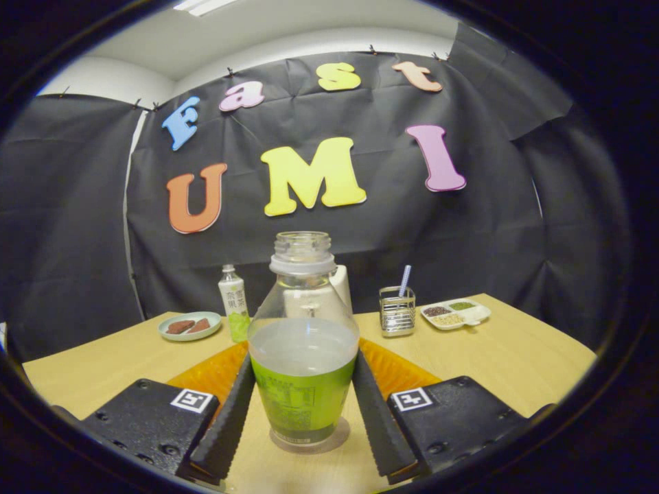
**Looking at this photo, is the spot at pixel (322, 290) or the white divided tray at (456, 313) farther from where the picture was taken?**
the white divided tray at (456, 313)

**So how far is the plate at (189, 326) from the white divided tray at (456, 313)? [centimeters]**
68.9 centimeters

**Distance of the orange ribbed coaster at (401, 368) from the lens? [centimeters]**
9.5 centimeters

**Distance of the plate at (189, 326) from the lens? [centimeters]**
49.0 centimeters

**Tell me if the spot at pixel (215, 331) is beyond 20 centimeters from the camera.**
yes

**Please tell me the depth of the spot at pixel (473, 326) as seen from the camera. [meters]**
0.369 meters

